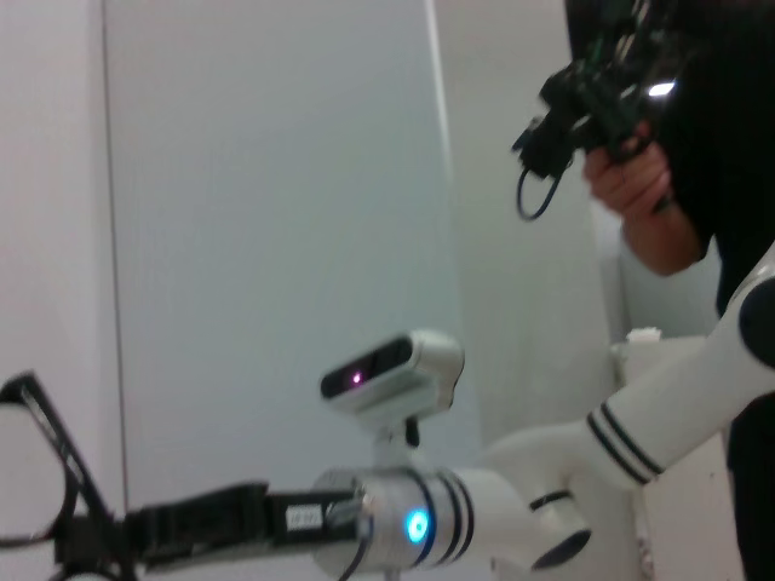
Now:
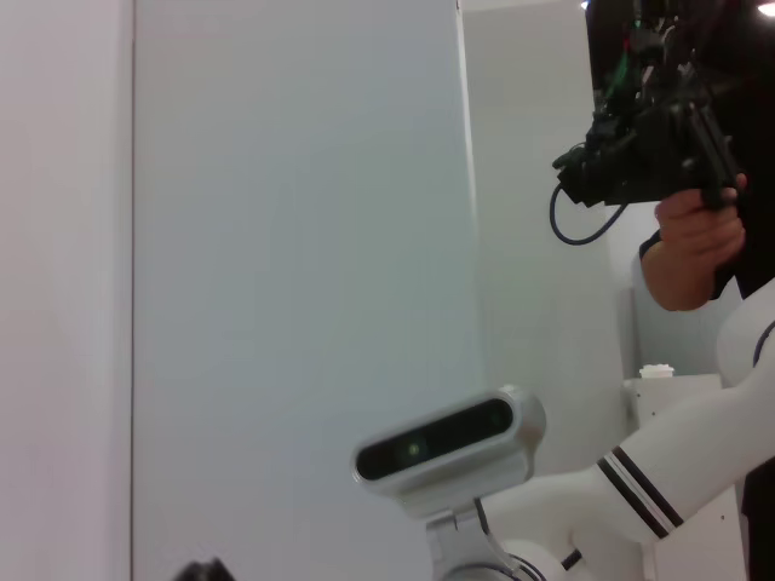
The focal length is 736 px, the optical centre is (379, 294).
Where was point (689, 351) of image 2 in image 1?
[677, 315]
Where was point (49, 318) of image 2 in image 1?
[31, 302]
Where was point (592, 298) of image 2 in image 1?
[578, 265]
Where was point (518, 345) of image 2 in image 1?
[506, 314]
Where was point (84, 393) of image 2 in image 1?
[70, 374]
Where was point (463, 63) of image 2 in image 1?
[434, 33]
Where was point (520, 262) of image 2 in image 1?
[505, 231]
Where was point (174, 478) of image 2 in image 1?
[165, 454]
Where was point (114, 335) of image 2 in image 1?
[98, 317]
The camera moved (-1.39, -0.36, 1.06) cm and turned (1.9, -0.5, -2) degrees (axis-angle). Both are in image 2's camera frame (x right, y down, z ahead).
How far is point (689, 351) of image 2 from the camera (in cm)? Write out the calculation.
Same point in image 1: (677, 315)
Lens distortion: small
Corrected for the turn = (677, 315) rotated by (-1.9, 0.5, 2) degrees = (684, 350)
Shift in x = 684 - 689 = -5 px, too small to triangulate
Depth ≈ 317.2 cm
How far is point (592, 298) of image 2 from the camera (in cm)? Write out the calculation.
Same point in image 1: (578, 265)
Lens distortion: small
Corrected for the turn = (578, 265) rotated by (-1.9, 0.5, 2) degrees = (585, 296)
Shift in x = 585 - 592 = -7 px, too small to triangulate
Depth ≈ 183.8 cm
